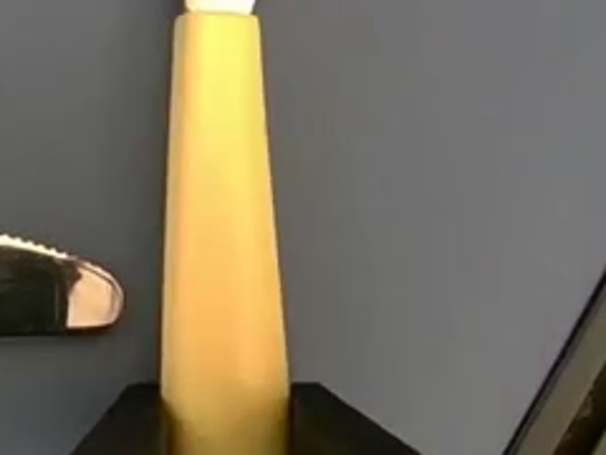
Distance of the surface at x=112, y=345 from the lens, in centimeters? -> 9.9 centimeters
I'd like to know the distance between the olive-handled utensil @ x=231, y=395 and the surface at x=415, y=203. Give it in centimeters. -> 3.7 centimeters
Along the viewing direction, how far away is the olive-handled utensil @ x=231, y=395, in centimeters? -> 9.4 centimeters
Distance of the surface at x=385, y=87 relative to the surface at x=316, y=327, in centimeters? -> 3.2 centimeters
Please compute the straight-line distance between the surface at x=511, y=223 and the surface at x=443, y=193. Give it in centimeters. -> 1.1 centimeters
